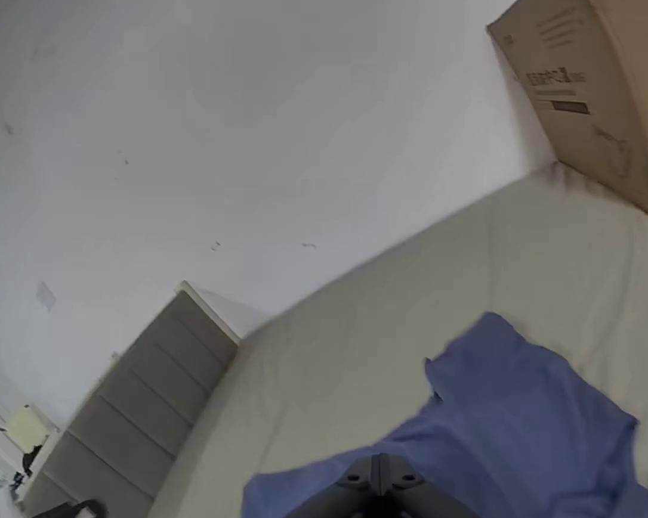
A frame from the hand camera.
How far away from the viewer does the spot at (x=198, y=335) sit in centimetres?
I'd estimate 136.4 centimetres.
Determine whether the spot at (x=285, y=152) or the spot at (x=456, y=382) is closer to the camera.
Should be the spot at (x=456, y=382).
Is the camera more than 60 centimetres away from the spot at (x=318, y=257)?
yes
